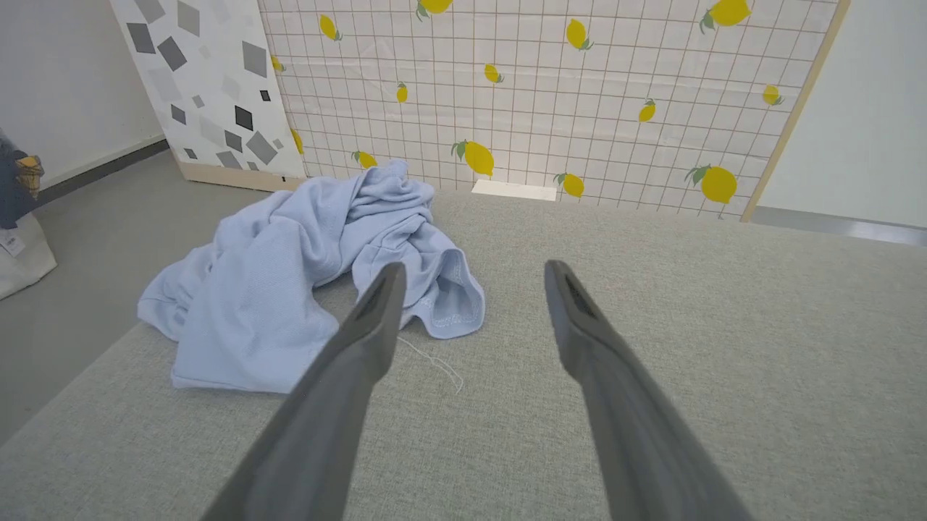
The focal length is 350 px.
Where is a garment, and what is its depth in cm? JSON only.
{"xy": [289, 275], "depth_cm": 23.2}
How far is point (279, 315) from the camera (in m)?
0.224
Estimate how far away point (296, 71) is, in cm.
93.3
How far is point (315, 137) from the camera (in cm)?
104.2
